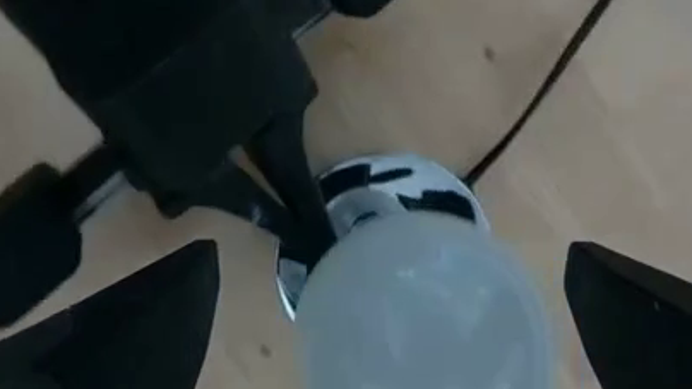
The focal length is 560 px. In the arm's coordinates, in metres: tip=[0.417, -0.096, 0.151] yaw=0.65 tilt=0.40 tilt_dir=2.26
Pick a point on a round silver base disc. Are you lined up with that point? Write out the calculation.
Round silver base disc: pixel (374, 185)
Going straight down, the gripper lands at: (368, 216)
Gap right in the image ≈ 0.002 m
Gap up in the image ≈ 0.013 m
Image right, in the arm's axes = (cos(yaw), sin(yaw)) = (cos(0.65), sin(0.65)) = (0.796, 0.605)
Image up, in the arm's axes = (-sin(yaw), cos(yaw)) = (-0.605, 0.796)
Move = gap right × image right + gap up × image up = 0.002 × (0.796, 0.605) + 0.013 × (-0.605, 0.796) = (-0.006, 0.012) m
New position = tip + move = (0.417, -0.096) + (-0.006, 0.012) = (0.411, -0.084) m
Distance to move = √((-0.006)² + 0.012²) = 0.013 m
Lined up (within 0.02 m)? 0.013 < 0.02, so yes
